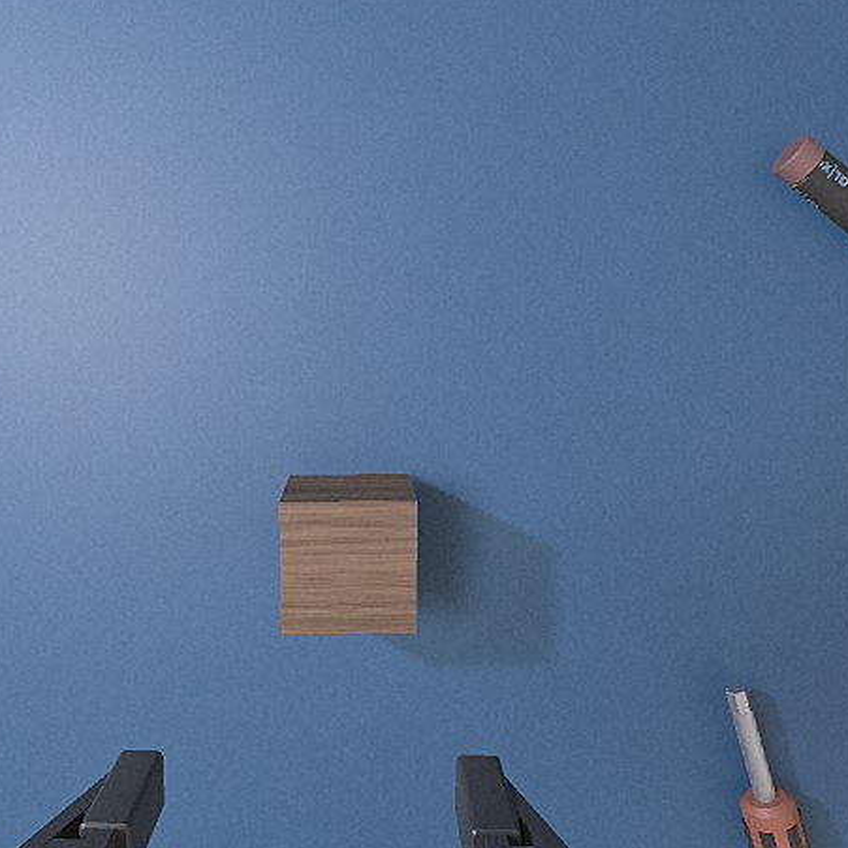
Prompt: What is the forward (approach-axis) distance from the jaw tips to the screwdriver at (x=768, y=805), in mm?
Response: 200 mm.

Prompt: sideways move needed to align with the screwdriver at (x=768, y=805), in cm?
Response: 18.6 cm right.

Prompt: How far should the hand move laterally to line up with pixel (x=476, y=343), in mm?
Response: 57 mm right.

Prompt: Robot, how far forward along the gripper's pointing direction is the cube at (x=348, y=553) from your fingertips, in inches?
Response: 6.5 in.

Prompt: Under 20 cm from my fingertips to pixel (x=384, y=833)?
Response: Nope.

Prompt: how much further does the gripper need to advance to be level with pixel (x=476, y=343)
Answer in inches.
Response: 8.6 in.

